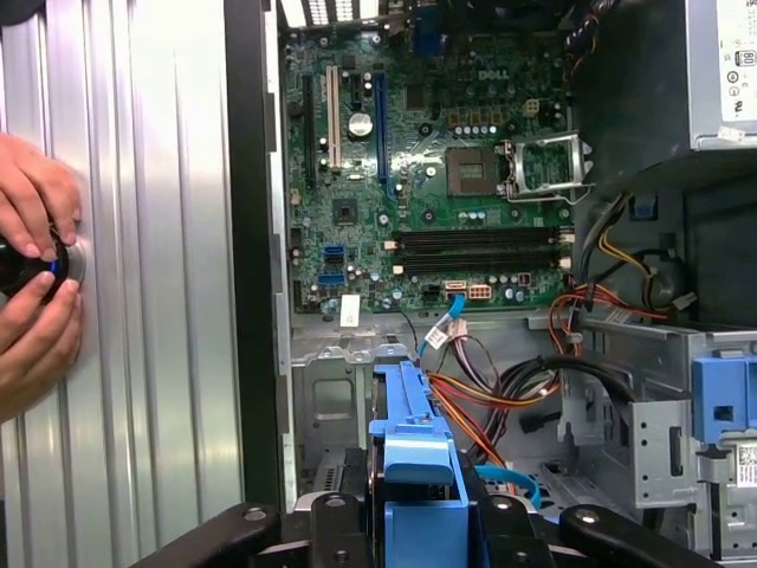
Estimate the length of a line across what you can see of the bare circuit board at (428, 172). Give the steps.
Actual size ≈ 21.9 cm
Edges: (426, 55), (431, 308)
Size in pixels = √((431 − 426)² + (308 − 55)²) = 253 px
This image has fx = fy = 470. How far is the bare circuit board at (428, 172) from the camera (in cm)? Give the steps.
Depth = focal length × actual size / size in pixels = 470 × 21.9 / 253 = 40.7 cm
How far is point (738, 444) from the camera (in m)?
0.263
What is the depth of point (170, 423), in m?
0.421
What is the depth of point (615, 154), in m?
0.346
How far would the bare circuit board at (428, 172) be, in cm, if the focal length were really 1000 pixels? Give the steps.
Depth = focal length × actual size / size in pixels = 1000 × 21.9 / 253 = 86.6 cm
